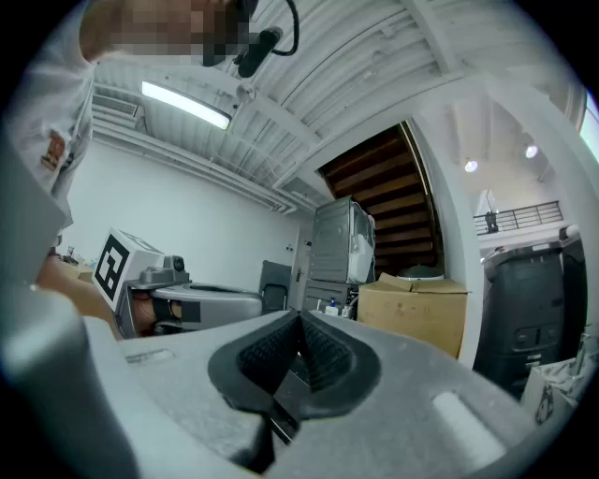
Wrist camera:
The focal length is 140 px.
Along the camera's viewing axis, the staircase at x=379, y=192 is 1.889 m out.
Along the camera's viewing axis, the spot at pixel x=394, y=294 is 0.572 m out.
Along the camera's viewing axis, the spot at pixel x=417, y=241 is 2.097 m out.
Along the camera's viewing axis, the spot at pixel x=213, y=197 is 2.324 m out.
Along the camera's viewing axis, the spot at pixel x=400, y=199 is 1.835 m out.
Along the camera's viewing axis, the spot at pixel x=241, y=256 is 2.490 m out.
